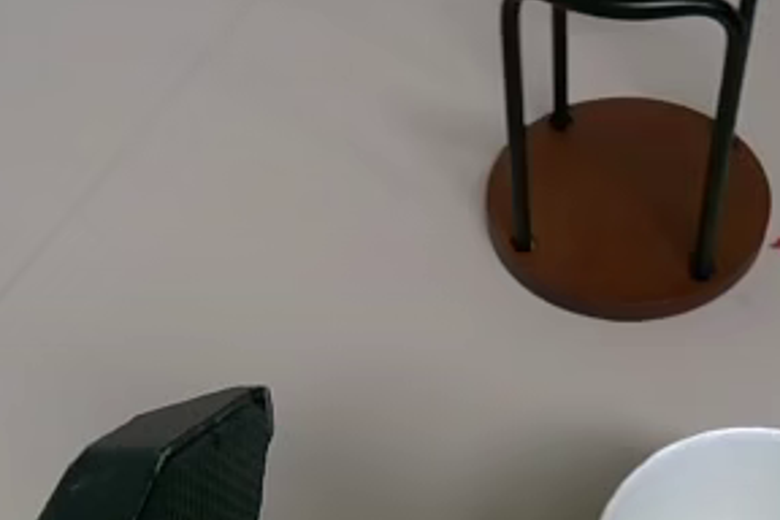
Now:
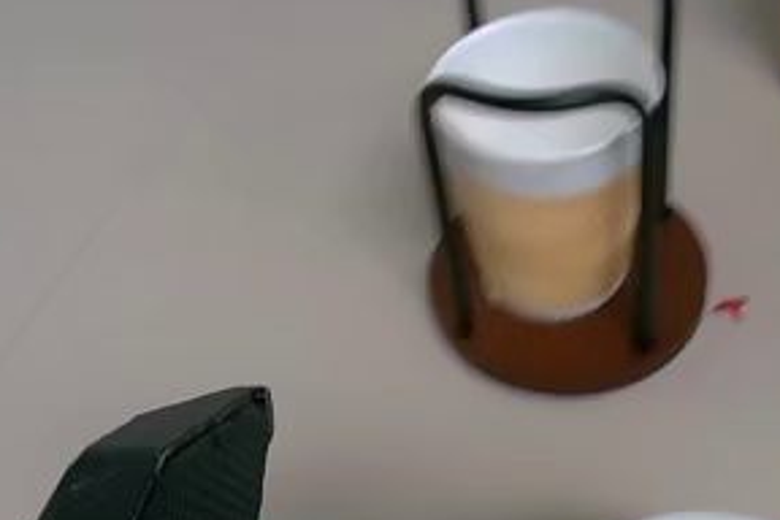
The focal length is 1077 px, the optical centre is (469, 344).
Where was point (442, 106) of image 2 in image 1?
[523, 11]
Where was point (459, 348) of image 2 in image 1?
[516, 261]
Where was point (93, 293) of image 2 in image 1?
[153, 187]
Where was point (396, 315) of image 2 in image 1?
[455, 226]
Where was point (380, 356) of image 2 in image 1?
[437, 265]
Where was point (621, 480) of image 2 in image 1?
[674, 401]
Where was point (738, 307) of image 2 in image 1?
out of view
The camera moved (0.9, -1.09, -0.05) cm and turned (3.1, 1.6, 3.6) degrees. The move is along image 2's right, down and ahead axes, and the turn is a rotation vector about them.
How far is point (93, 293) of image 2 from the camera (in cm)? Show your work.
Same point in image 1: (153, 187)
Lens distortion: small
Corrected for the turn = (153, 187) rotated by (-3.1, -1.6, -3.6) degrees = (115, 266)
Shift in y = 266 − 293 = -27 px
Pixels from centre = 266 − 344 = -78 px
Depth = (focal length × move down − pixels from centre × move ahead) / shift = (1077 × (-1.09) − (-78) × (-0.05)) / (-27) = (-1173.93 − 3.9) / (-27) = -1177.83 / (-27) = 43.6 cm
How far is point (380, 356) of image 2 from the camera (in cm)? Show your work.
Same point in image 1: (437, 265)
Lens distortion: small
Corrected for the turn = (437, 265) rotated by (-3.1, -1.6, -3.6) degrees = (404, 326)
Shift in y = 326 − 356 = -30 px
Pixels from centre = 326 − 344 = -18 px
Depth = (focal length × move down − pixels from centre × move ahead) / shift = (1077 × (-1.09) − (-18) × (-0.05)) / (-30) = (-1173.93 − 0.9) / (-30) = -1174.83 / (-30) = 39.2 cm
